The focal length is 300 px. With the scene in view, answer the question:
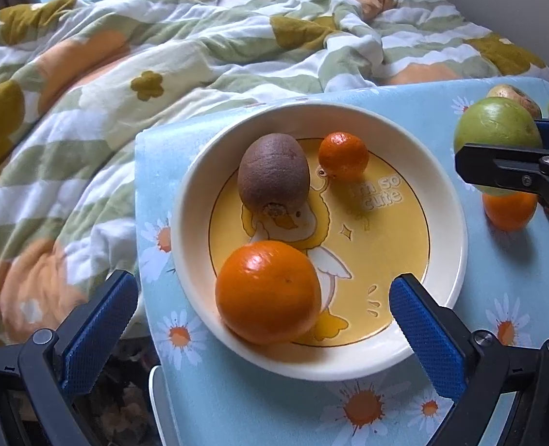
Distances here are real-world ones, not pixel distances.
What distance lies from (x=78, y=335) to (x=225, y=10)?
777 mm

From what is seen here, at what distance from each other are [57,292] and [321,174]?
1.414 feet

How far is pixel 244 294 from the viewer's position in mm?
143

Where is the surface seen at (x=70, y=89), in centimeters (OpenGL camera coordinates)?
(-43.5, 27.0, -47.8)

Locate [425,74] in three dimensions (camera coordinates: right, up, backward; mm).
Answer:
(327, 305, -521)

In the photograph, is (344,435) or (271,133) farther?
(271,133)

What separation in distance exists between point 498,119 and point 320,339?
0.527 feet

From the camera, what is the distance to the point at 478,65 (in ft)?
1.72

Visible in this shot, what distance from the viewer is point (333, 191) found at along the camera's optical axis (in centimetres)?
22.5

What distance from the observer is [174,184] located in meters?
0.23

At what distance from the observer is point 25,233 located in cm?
39.1

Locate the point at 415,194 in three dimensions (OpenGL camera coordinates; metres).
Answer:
(0.113, 0.021, -0.221)

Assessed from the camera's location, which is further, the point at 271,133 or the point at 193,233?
the point at 271,133

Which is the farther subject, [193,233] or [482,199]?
[482,199]

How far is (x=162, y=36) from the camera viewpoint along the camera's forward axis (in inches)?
23.27

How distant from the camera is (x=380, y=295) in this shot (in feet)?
0.63

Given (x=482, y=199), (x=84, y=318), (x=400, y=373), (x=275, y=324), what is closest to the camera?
(x=84, y=318)

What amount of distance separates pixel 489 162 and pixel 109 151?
54.7cm

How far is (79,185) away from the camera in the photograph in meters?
0.45

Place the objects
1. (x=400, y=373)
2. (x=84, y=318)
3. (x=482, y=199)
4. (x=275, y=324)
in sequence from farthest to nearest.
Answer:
1. (x=482, y=199)
2. (x=400, y=373)
3. (x=275, y=324)
4. (x=84, y=318)

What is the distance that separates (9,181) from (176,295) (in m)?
0.48

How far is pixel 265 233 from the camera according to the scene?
0.690 ft

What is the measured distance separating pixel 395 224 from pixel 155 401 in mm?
201
